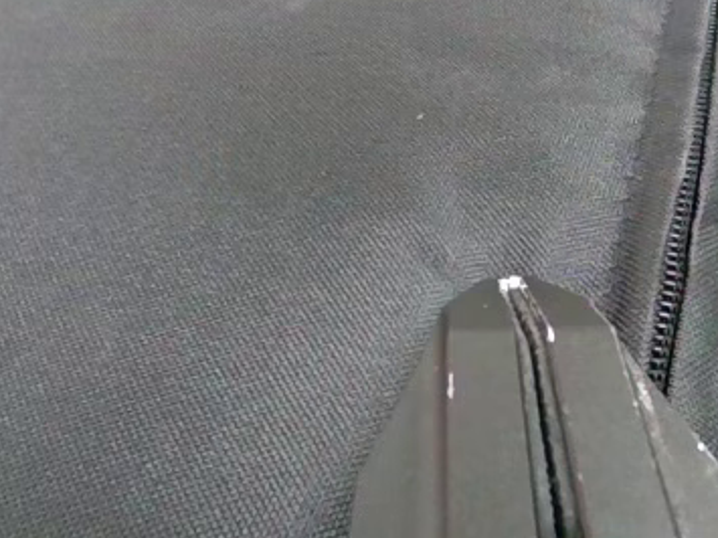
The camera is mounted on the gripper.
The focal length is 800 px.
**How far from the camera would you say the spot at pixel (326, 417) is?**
94 millimeters

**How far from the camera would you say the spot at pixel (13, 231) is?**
124 millimeters

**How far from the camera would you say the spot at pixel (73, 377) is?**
103 millimeters

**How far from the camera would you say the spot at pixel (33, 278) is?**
116 millimeters

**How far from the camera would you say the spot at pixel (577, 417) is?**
66 millimeters

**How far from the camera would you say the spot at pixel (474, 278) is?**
103 millimeters

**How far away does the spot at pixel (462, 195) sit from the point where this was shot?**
114 millimeters

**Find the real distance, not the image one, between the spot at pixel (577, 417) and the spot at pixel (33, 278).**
82 millimeters

